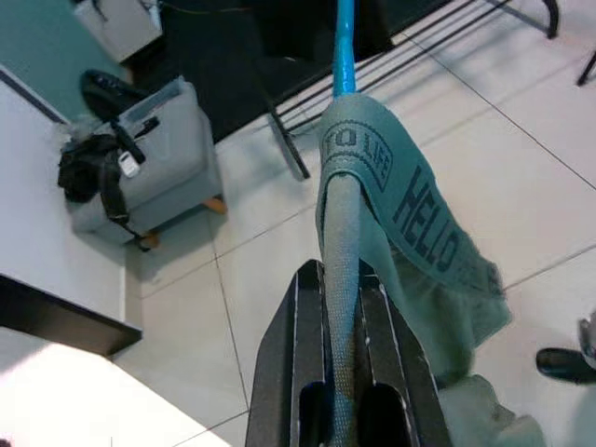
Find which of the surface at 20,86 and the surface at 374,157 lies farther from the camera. The surface at 20,86 is further away.
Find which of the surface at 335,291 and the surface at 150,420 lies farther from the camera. The surface at 150,420 is further away.
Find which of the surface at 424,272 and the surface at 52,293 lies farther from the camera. The surface at 52,293 is further away.
